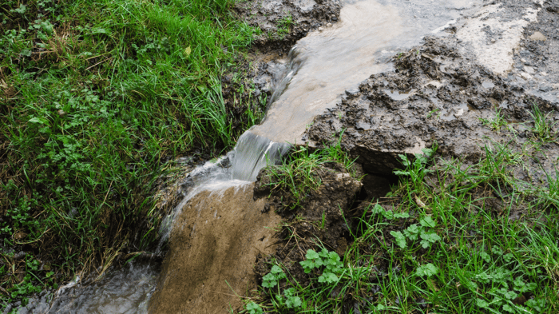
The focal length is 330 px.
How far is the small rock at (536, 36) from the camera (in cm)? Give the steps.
Edge pixels: (529, 37), (546, 38)
Actual size ~ 17.4 cm
Apparent size = sqrt((546 - 529)**2 + (38 - 37)**2) = 17 px
Depth = focal length * actual size / apparent size = 330 * 17.4 / 17 = 337.8 cm
